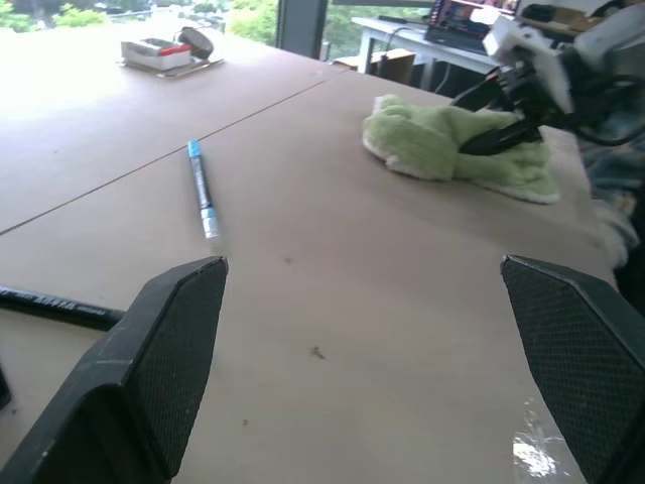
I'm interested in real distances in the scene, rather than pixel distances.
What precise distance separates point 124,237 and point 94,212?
3.2cm

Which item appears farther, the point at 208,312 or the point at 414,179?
the point at 414,179

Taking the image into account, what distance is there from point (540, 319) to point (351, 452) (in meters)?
0.10

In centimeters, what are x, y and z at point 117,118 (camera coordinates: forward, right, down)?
(34.7, -18.1, -11.0)

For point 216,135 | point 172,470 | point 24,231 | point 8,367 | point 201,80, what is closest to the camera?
point 172,470

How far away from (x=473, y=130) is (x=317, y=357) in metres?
0.29

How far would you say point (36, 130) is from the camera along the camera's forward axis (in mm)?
305

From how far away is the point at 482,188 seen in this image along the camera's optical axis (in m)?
0.38

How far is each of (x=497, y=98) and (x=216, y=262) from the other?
403 millimetres

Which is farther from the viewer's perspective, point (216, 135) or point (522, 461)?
point (216, 135)

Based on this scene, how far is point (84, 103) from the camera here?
1.179 ft

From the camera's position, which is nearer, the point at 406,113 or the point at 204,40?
the point at 406,113

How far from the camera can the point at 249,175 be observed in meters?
0.31

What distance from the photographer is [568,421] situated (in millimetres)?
72

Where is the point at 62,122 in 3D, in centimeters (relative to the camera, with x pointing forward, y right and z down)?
(32.3, -21.4, -10.0)

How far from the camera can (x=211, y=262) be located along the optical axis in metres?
0.09

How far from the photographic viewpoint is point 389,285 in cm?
23.5

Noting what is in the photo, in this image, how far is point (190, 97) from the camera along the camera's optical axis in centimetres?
42.3

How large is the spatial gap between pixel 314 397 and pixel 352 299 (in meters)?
0.07

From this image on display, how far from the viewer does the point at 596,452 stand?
0.213ft

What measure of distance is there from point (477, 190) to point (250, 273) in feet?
0.81

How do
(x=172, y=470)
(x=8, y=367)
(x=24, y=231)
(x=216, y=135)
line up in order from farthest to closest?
(x=216, y=135) > (x=24, y=231) > (x=8, y=367) > (x=172, y=470)

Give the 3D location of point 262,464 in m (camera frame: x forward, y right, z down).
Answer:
(0.142, -0.022, 0.080)
